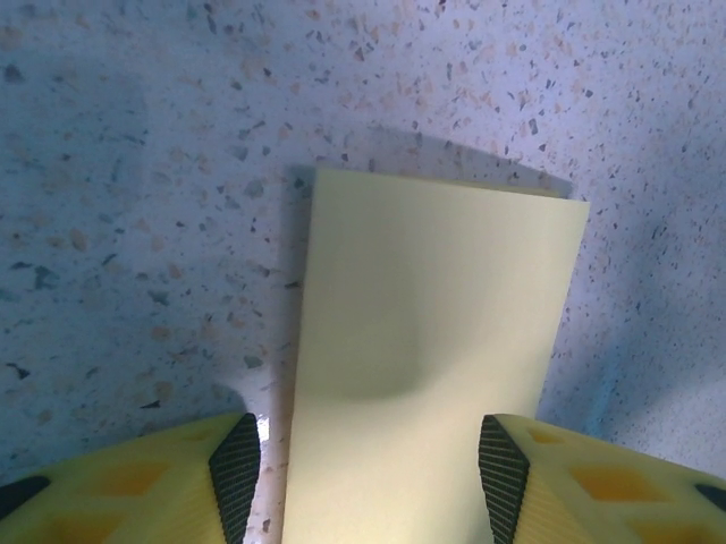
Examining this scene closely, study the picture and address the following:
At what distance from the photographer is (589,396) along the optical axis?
184 millimetres

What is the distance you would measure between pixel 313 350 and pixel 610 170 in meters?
0.124

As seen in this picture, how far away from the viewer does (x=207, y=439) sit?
7.6 cm

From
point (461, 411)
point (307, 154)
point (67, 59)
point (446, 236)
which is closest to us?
point (67, 59)

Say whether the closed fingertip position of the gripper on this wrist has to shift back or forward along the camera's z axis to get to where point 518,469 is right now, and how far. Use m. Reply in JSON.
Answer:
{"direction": "back", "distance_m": 0.021}

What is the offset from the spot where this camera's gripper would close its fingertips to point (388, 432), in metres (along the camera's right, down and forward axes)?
(0.005, 0.008, 0.022)

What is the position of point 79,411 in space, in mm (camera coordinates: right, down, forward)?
(-48, 24, 74)

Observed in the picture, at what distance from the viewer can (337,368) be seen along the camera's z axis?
0.332 feet

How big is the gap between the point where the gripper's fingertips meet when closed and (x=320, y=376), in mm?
16

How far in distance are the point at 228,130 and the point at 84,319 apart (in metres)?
0.040

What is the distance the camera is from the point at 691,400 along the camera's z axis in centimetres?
26.3

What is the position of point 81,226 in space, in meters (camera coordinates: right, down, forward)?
(-0.044, -0.007, 0.069)

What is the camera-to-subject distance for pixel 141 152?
0.233 feet

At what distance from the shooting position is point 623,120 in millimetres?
150

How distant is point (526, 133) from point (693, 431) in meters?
0.270

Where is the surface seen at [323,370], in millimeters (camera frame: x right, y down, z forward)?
(-9, 22, 99)

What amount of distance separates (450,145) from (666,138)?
0.386ft

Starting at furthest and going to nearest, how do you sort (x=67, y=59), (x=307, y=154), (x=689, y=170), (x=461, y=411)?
(x=689, y=170) → (x=461, y=411) → (x=307, y=154) → (x=67, y=59)

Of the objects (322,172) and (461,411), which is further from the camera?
(461,411)

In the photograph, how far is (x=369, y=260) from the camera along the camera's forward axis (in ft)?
0.324

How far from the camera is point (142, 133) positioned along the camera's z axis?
0.231 ft

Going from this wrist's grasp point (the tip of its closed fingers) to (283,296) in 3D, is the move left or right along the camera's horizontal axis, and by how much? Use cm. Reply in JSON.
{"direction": "left", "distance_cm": 1.8}

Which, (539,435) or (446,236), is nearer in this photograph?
(539,435)

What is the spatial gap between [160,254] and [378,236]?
0.147ft

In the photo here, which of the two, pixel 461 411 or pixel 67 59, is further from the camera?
pixel 461 411

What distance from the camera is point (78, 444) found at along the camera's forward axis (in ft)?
0.248

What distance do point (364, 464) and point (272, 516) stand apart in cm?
2.5
